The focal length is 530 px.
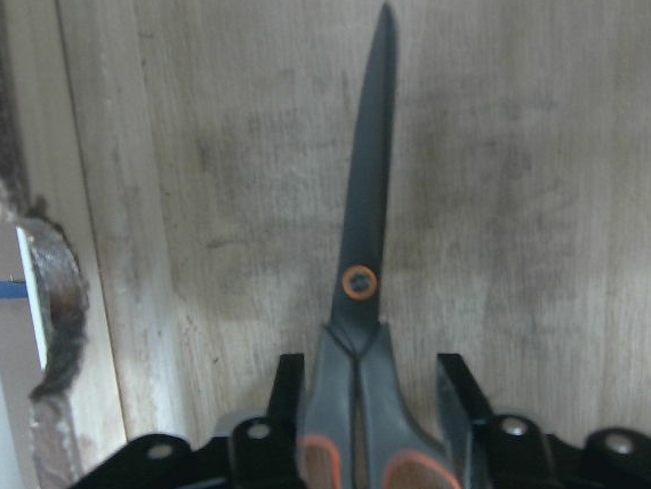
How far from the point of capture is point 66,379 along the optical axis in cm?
12.6

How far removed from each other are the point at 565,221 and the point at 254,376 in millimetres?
125

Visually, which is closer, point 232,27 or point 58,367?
point 58,367

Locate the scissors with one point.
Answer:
[368,226]

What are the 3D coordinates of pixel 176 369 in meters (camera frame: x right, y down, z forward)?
(-0.051, 0.042, 0.182)

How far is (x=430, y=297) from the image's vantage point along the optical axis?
0.626ft

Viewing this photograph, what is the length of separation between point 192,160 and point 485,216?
103 mm

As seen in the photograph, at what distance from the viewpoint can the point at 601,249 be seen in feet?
0.63

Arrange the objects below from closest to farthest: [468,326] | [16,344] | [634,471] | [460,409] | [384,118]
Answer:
[634,471], [460,409], [384,118], [468,326], [16,344]

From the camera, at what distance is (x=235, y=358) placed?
0.19 meters

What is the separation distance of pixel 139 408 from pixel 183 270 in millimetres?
50

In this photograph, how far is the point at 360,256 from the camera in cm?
17.0

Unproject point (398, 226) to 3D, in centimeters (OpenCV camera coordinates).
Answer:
(2.5, -0.6, 18.6)

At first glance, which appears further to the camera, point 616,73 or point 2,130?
point 616,73

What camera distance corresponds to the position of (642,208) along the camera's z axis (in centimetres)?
19.1

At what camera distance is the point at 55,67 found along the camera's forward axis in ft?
0.42

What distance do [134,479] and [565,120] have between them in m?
0.17

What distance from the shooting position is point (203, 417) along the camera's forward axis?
7.60 inches
